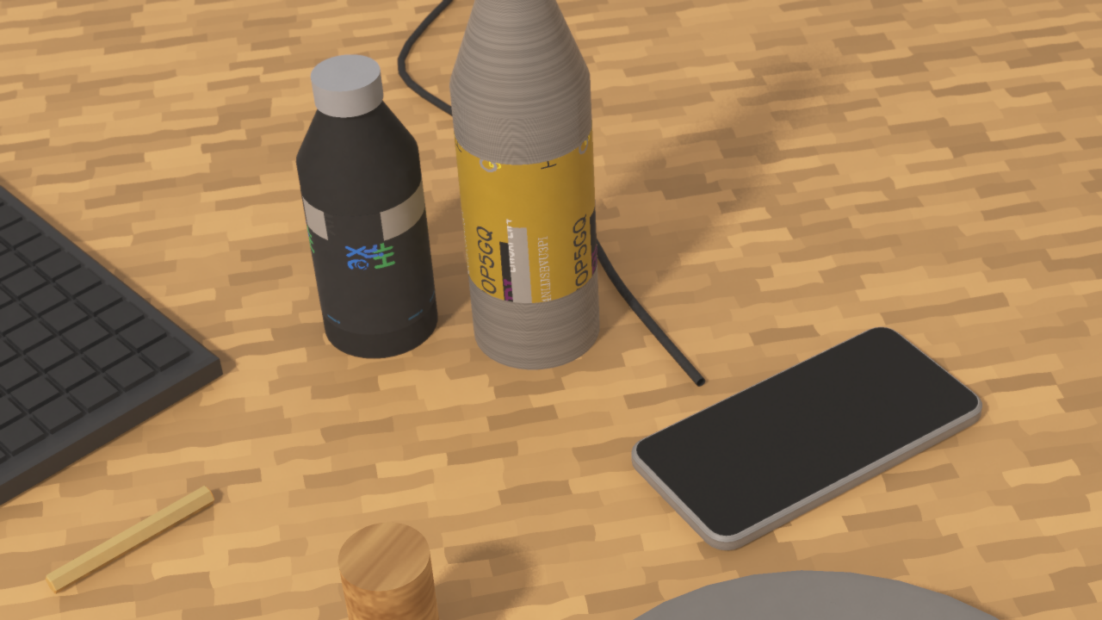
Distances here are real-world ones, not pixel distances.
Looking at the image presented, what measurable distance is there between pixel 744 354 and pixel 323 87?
229mm

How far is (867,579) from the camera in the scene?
65.1cm

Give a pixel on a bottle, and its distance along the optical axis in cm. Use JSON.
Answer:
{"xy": [365, 214], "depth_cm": 74.7}

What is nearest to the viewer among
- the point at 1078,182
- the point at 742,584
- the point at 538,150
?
the point at 742,584

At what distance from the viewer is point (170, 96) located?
98.7cm

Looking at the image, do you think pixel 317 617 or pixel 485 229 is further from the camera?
pixel 485 229

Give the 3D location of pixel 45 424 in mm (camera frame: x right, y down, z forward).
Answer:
(-223, 51, 750)

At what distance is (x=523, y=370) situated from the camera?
0.79 metres

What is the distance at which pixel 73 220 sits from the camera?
2.945ft

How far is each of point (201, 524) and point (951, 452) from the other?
32.3 centimetres

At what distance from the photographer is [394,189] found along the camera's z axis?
746mm

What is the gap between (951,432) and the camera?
0.74 meters

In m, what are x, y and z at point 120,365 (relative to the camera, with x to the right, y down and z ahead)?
(-0.197, 0.025, 0.779)

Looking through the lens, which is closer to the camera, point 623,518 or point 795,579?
point 795,579

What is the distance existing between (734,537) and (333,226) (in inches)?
8.77

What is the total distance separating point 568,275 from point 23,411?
251mm

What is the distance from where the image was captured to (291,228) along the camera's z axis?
883 mm

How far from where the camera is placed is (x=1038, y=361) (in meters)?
0.78
